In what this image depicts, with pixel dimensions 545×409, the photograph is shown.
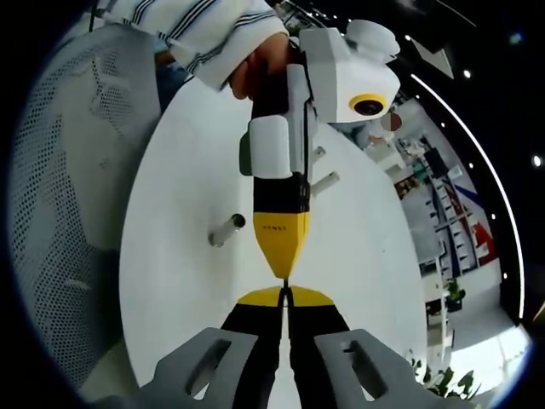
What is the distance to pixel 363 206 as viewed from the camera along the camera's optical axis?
0.494m

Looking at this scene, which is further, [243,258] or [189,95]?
[189,95]

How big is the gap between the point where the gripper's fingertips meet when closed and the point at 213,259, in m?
0.096

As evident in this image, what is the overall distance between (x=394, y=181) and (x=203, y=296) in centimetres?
429.4

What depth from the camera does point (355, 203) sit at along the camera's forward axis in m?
0.462

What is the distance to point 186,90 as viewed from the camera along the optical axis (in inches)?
9.99

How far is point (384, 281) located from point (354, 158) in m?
0.457

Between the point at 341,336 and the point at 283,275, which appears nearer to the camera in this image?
the point at 341,336

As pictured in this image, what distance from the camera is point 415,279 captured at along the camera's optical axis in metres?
0.637

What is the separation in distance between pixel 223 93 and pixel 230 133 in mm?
131

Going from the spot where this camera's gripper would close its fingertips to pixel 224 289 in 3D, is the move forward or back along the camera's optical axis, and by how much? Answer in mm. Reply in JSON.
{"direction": "forward", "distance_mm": 48}

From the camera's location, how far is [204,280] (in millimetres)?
165

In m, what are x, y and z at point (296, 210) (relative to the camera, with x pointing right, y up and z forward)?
(0.008, -0.001, 0.090)

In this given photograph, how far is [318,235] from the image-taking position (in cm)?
30.8

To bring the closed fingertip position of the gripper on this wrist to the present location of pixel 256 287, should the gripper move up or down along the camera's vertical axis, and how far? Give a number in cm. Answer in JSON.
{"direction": "down", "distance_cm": 3.2}

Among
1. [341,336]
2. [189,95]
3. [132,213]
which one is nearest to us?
[341,336]

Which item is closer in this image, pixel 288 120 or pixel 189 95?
pixel 288 120

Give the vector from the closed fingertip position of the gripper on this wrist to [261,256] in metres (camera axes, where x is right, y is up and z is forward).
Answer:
(-0.029, 0.001, 0.095)

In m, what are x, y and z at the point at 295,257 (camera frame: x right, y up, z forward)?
(0.008, -0.028, 0.099)

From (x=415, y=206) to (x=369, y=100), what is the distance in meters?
1.150

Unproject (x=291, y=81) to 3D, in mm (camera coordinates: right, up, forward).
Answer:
(5, 65, 76)

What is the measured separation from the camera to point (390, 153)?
9.221 feet

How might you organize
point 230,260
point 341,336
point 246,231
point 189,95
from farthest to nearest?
point 189,95 > point 246,231 > point 230,260 > point 341,336

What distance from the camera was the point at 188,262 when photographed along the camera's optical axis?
0.532ft

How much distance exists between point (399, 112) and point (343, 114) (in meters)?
5.956

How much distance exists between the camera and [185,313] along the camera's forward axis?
136 mm

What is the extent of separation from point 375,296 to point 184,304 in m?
0.401
